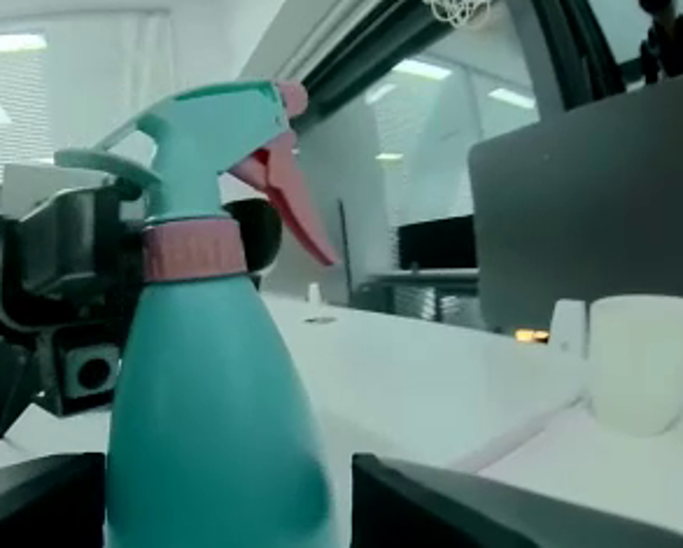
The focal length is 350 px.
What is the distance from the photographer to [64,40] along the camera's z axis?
1.232m

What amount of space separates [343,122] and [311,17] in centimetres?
64.2

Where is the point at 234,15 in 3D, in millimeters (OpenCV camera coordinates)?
(-432, -1271, 1450)

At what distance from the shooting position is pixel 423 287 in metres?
1.756

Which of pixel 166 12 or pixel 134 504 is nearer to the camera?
pixel 134 504

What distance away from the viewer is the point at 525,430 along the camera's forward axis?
0.785ft

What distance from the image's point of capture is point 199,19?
158.0cm

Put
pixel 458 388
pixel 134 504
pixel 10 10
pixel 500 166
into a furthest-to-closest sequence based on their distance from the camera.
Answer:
1. pixel 10 10
2. pixel 500 166
3. pixel 458 388
4. pixel 134 504

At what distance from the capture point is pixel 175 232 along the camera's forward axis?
0.077 meters

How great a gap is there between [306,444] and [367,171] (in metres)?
1.776

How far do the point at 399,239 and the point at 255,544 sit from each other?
185.2cm

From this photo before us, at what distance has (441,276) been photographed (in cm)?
165.4

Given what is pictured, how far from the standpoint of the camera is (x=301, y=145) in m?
1.938

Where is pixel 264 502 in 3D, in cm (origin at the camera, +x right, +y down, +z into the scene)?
(-1.4, 4.9, 6.6)

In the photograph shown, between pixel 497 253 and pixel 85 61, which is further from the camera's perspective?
pixel 85 61

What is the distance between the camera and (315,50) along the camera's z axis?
4.151 feet

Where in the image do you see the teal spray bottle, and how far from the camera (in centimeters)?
[215,385], 6.7 centimeters
